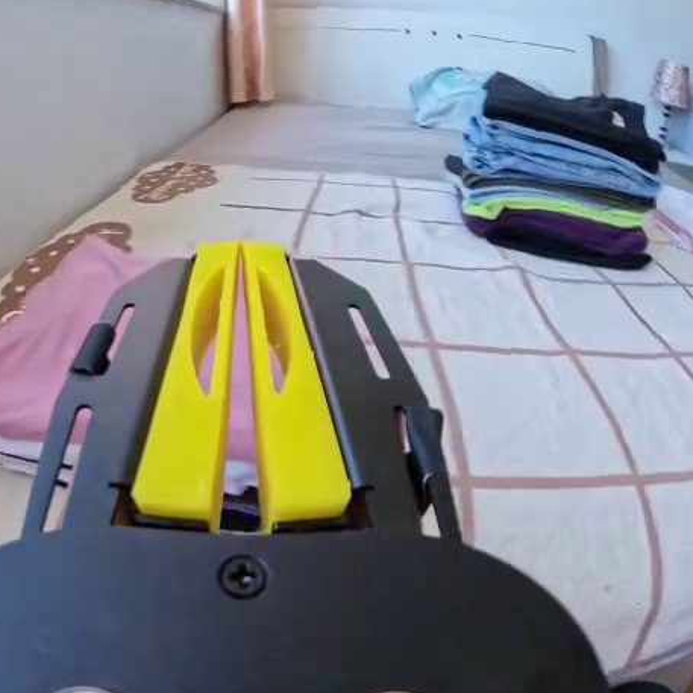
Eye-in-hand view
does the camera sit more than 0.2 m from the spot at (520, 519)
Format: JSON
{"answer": true}
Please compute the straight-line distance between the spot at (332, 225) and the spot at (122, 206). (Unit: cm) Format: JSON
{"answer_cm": 41.0}
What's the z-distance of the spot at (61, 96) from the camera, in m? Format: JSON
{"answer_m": 0.548}
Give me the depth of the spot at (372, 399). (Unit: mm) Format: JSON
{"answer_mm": 86}
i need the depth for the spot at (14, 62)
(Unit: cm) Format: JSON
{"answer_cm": 40.7}
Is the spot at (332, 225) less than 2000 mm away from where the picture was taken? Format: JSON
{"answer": true}
